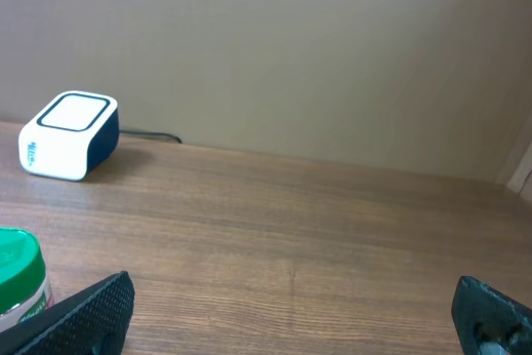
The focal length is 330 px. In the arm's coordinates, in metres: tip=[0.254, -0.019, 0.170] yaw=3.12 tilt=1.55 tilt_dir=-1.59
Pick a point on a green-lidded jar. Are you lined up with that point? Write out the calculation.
Green-lidded jar: at (10, 293)
Going straight down, the gripper lands: below the picture
Offset right in the picture ~ -0.159 m
Offset up in the picture ~ 0.078 m
Picture right, in the arm's axes = (cos(yaw), sin(yaw)) = (cos(3.12), sin(3.12)) = (-1.000, 0.022)
Picture up, in the arm's axes = (-sin(yaw), cos(yaw)) = (-0.022, -1.000)
Move = offset right * picture right + offset up * picture up = -0.159 * (-1.000, 0.022) + 0.078 * (-0.022, -1.000) = (0.157, -0.081) m
Target = tip + move = (0.254, -0.019) + (0.157, -0.081) = (0.411, -0.100) m
Distance to move = sqrt(0.157**2 + (-0.081)**2) = 0.177 m
Lined up (within 0.02 m)? 0.177 >= 0.02, so no
